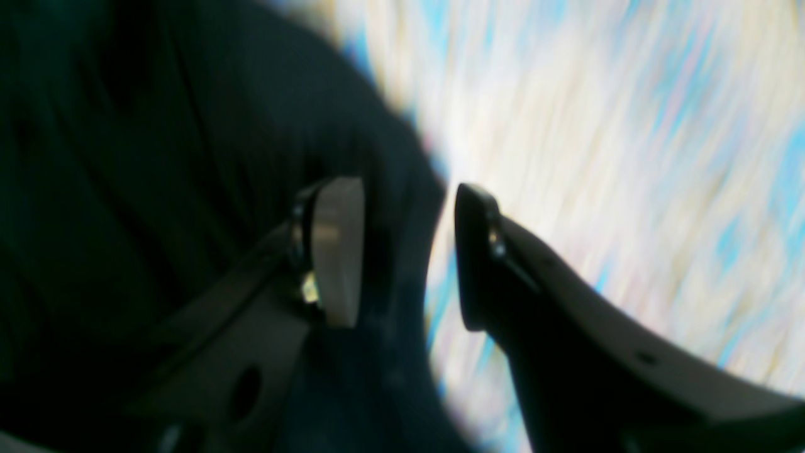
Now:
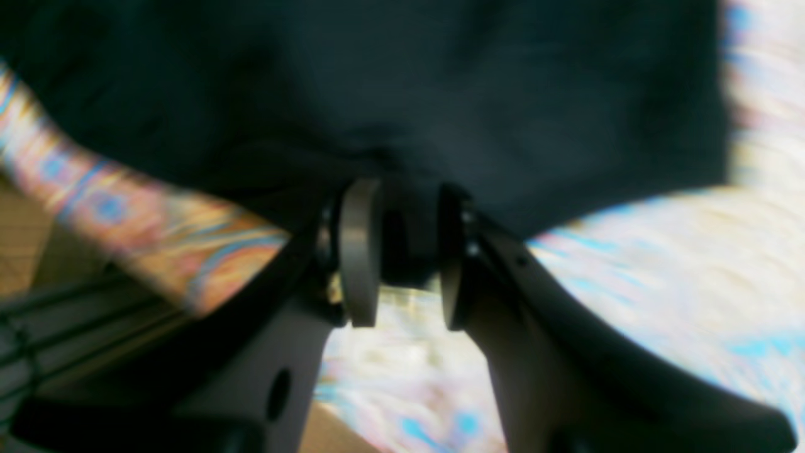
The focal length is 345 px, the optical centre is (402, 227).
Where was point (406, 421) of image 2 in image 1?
out of view
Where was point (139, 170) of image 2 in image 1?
out of view
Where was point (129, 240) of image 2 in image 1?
out of view
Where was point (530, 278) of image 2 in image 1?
on the gripper
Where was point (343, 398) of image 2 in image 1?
out of view
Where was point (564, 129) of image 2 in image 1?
[432, 385]
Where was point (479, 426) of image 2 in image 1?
out of view
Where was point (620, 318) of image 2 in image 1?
out of view
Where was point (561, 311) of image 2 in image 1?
on the gripper
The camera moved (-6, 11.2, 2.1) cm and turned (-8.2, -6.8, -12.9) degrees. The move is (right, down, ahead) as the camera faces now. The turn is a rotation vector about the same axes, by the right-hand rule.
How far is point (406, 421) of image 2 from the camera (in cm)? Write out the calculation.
Same point in image 1: out of view, so can't triangulate
Estimated depth ≈ 19.3 cm
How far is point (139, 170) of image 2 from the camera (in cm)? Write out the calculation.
Same point in image 1: out of view, so can't triangulate
Estimated depth ≈ 19.2 cm
